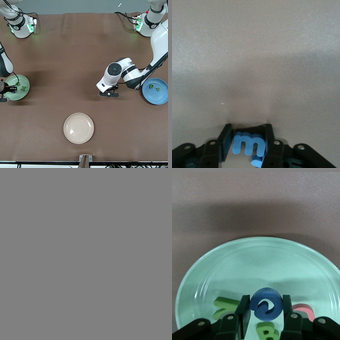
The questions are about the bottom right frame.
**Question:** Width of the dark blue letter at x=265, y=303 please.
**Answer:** 2.9 centimetres

